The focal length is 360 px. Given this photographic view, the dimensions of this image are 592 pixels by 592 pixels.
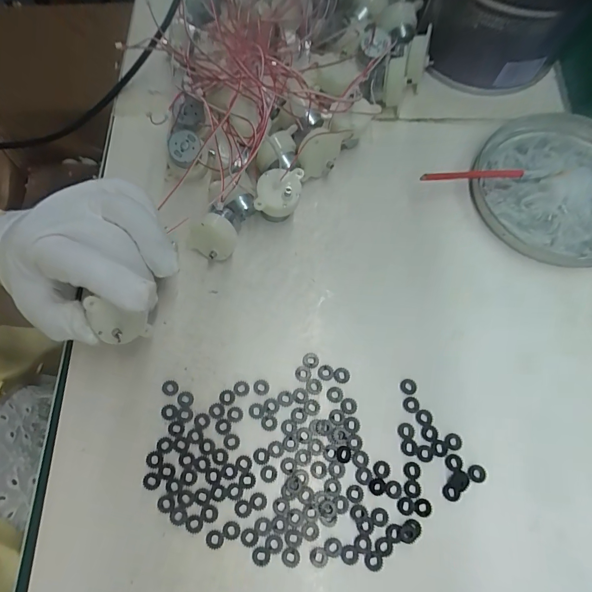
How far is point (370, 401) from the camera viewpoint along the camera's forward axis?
244mm

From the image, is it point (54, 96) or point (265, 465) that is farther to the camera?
point (54, 96)

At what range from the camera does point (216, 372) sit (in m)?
0.240

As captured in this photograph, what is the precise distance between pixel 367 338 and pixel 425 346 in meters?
0.039

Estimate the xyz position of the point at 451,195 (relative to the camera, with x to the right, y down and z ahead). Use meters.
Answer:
(0.116, -0.074, 0.308)

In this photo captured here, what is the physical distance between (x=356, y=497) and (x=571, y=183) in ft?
0.971

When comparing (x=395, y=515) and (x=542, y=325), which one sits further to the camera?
(x=542, y=325)

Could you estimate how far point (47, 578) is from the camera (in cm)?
17.3

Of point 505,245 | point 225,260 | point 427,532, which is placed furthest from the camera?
point 505,245

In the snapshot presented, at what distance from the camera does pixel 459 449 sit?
0.780 feet

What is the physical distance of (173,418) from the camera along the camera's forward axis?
222 mm

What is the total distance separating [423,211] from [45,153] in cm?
66.4

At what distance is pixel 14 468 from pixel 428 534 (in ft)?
0.888

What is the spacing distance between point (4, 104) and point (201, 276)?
0.730m

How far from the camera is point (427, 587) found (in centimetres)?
20.4

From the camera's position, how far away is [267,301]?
0.862 ft

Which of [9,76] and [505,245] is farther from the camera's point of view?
[9,76]

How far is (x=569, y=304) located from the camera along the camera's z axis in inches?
11.19

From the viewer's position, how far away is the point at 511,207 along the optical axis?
0.318 m

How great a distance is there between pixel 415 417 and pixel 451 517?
0.201 ft

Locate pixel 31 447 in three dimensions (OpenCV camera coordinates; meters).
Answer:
(-0.195, 0.112, 0.233)

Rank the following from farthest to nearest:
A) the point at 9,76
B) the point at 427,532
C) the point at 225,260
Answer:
the point at 9,76 → the point at 225,260 → the point at 427,532

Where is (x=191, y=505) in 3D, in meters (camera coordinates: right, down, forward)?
(-0.065, 0.130, 0.204)
